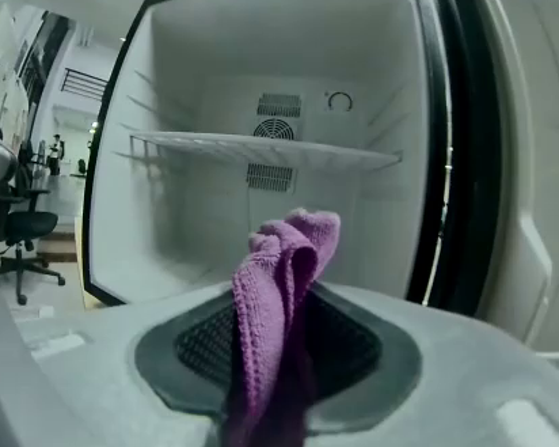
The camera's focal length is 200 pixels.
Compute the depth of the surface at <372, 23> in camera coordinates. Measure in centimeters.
In camera coordinates, the surface at <372, 23> has a depth of 17.3cm.

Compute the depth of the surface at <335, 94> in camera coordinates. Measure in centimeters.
In camera coordinates, the surface at <335, 94> has a depth of 34.0cm.

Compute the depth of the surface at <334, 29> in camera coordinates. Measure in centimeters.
In camera coordinates, the surface at <334, 29> has a depth of 20.2cm.

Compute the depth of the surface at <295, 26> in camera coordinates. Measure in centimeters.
In camera coordinates, the surface at <295, 26> has a depth of 20.9cm.

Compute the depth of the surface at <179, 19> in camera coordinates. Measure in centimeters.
In camera coordinates, the surface at <179, 19> has a depth of 19.6cm.

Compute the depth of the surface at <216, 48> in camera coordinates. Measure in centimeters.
In camera coordinates, the surface at <216, 48> has a depth of 27.3cm.

